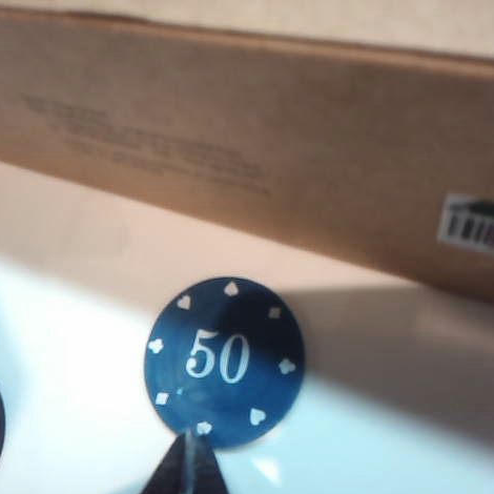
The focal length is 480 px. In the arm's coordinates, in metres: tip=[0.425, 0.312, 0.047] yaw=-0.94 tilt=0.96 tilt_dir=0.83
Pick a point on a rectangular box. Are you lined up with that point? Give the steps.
Rectangular box: pixel (242, 125)
Where the gripper would land if lowered straight down: (212, 438)
Error right in the picture ~ 0.020 m
Error up in the picture ~ 0.044 m
Picture right, in the arm's axes = (cos(yaw), sin(yaw)) = (cos(-0.94), sin(-0.94)) = (0.590, -0.808)
Picture up, in the arm's axes = (-sin(yaw), cos(yaw)) = (0.808, 0.590)
Move = error right * picture right + error up * picture up = 0.020 * (0.590, -0.808) + 0.044 * (0.808, 0.590) = (0.047, 0.010) m
New position = tip + move = (0.425, 0.312) + (0.047, 0.010) = (0.472, 0.322) m
Distance to move = sqrt(0.047**2 + 0.010**2) = 0.048 m
Lined up (within 0.02 m)? 0.048 >= 0.02, so no
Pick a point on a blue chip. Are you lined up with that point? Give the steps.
Blue chip: pixel (224, 362)
Where the gripper would land if lowered straight down: (212, 438)
Error right in the picture ~ 0.003 m
Error up in the picture ~ 0.015 m
Picture right, in the arm's axes = (cos(yaw), sin(yaw)) = (cos(-0.94), sin(-0.94)) = (0.590, -0.808)
Picture up, in the arm's axes = (-sin(yaw), cos(yaw)) = (0.808, 0.590)
Move = error right * picture right + error up * picture up = 0.003 * (0.590, -0.808) + 0.015 * (0.808, 0.590) = (0.014, 0.006) m
New position = tip + move = (0.425, 0.312) + (0.014, 0.006) = (0.439, 0.318) m
Distance to move = sqrt(0.014**2 + 0.006**2) = 0.015 m
Lined up (within 0.02 m)? 0.015 < 0.02, so yes
